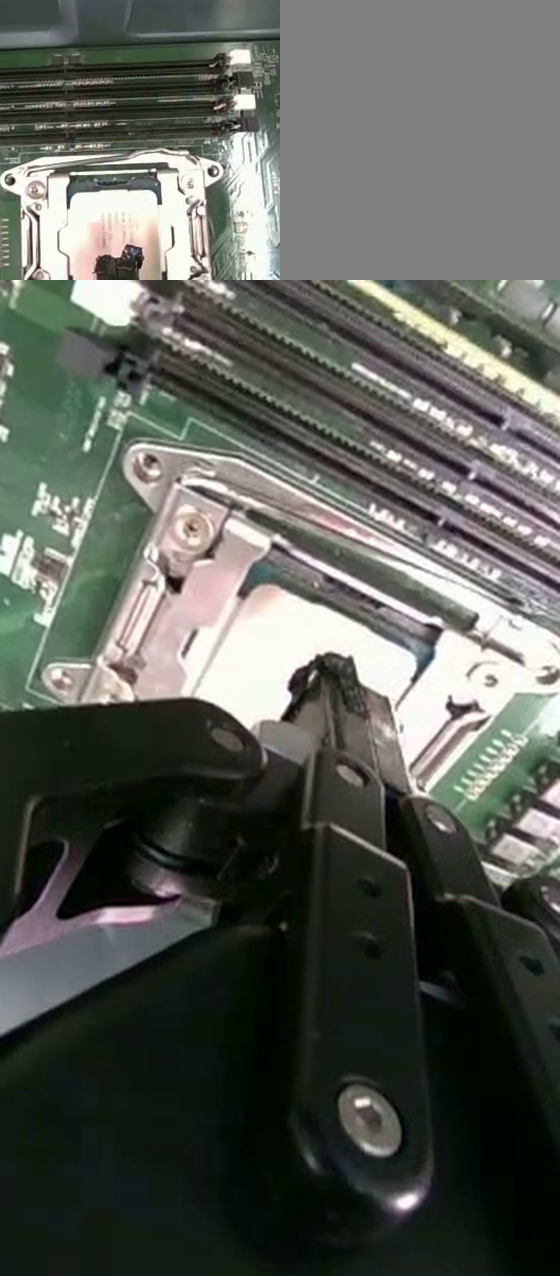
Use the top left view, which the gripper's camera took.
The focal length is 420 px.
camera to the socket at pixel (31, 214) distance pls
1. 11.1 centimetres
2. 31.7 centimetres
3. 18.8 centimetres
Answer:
3
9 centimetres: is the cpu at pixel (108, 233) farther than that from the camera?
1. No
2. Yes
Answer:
2
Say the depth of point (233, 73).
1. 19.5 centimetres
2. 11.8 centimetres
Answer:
1
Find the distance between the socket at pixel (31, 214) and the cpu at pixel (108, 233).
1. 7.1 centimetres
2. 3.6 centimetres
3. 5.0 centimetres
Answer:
2
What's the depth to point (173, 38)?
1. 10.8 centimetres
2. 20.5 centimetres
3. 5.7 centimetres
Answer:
2
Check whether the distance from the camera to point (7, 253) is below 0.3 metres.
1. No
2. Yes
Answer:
2
